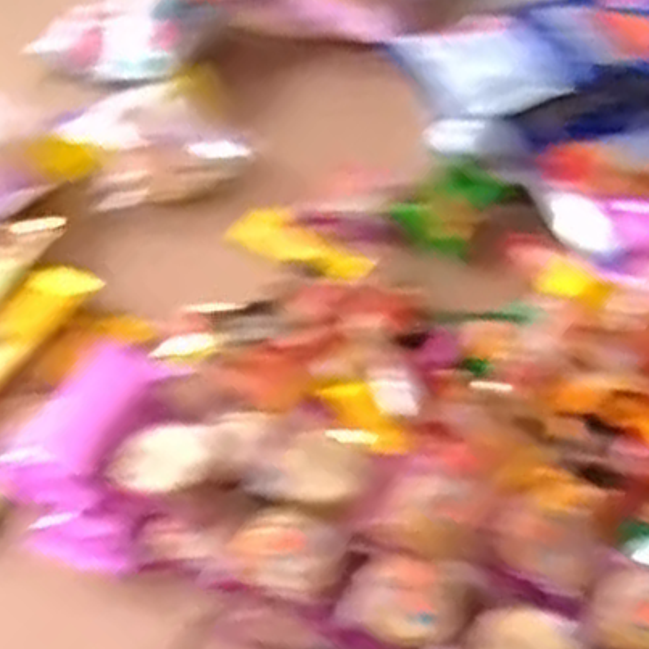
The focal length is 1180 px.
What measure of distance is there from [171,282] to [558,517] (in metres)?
0.276

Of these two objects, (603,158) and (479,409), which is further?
(603,158)

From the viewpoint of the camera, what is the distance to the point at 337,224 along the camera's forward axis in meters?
0.680

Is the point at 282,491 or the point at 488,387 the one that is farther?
the point at 488,387

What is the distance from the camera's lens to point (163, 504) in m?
0.535

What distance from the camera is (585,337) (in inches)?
23.96

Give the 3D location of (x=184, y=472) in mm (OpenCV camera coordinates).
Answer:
(-63, 67, 530)

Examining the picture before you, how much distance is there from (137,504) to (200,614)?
5.8 centimetres

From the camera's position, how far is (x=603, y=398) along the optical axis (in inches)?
23.25

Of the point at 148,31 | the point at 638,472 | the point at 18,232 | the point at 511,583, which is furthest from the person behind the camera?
the point at 148,31

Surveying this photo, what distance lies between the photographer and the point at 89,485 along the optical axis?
54.5 cm

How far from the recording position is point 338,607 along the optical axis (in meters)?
0.490

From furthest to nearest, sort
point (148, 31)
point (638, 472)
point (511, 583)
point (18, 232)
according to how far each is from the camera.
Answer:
point (148, 31) → point (18, 232) → point (638, 472) → point (511, 583)

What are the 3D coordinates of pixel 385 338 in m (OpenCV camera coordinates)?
(0.031, 0.008, 0.604)

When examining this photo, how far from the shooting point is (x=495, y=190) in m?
0.699

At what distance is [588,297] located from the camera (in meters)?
0.616

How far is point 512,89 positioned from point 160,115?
0.712ft

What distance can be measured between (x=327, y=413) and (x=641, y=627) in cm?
17.7

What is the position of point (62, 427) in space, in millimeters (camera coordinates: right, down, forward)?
(-126, 50, 566)

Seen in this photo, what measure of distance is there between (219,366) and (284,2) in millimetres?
302

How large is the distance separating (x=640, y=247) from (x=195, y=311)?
246 millimetres

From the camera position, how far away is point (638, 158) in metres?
0.685
